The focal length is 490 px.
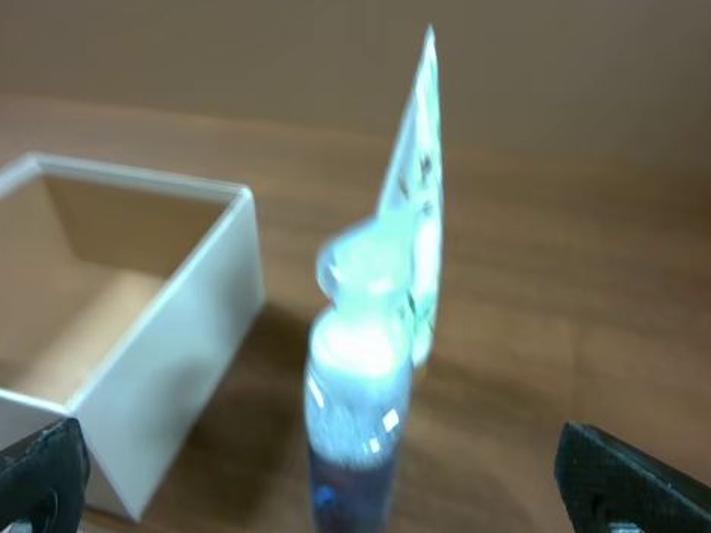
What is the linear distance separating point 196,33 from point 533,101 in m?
0.426

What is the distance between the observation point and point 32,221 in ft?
1.173

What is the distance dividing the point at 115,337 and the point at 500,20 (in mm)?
491

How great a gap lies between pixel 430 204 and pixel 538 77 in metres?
0.423

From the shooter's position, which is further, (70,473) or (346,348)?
(346,348)

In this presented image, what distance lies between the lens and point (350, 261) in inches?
6.79

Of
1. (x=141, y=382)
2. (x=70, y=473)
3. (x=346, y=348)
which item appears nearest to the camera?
(x=70, y=473)

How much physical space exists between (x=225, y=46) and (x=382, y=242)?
0.546 meters

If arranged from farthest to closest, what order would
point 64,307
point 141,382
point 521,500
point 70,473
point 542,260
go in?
point 542,260, point 64,307, point 521,500, point 141,382, point 70,473

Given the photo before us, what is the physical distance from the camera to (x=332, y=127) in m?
0.653

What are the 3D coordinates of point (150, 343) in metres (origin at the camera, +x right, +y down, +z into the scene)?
(-0.101, 0.038, 0.238)

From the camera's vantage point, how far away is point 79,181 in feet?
1.205

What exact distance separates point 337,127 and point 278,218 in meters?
0.217

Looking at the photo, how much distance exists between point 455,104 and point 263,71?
0.249 meters

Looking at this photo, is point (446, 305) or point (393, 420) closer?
point (393, 420)

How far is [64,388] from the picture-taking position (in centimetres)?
32.4

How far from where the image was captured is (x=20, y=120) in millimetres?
674

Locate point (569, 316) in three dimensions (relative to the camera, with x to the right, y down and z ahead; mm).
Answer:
(167, 39, 389)

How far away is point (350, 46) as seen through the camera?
0.582 meters

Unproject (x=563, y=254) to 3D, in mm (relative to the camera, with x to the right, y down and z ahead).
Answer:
(189, -11, 453)

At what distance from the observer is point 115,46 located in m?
0.656

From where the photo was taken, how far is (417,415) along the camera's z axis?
1.040 feet
